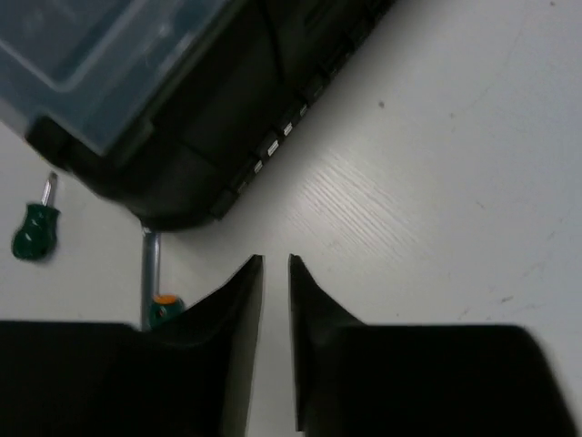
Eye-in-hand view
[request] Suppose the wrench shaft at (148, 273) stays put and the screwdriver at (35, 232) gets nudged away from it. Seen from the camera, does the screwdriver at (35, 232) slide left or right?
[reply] Left
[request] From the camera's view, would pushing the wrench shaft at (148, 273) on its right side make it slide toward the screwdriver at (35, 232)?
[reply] Yes
